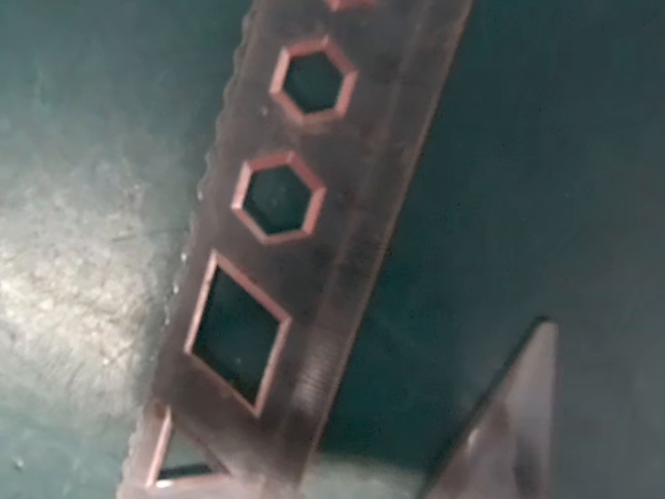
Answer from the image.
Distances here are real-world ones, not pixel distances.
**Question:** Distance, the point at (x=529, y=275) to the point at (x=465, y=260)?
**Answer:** 1.1 cm

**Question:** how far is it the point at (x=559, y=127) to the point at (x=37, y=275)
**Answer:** ~9.3 cm

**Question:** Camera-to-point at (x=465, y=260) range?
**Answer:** About 12.0 cm.

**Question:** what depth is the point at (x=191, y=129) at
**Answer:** Its depth is about 11.1 cm.

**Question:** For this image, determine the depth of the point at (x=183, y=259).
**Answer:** Maybe 11.7 cm.

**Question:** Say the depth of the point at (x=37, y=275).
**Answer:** It's about 11.6 cm away.

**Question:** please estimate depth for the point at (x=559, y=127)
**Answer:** 11.5 cm, roughly.

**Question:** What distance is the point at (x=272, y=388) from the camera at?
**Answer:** Approximately 12.4 cm.

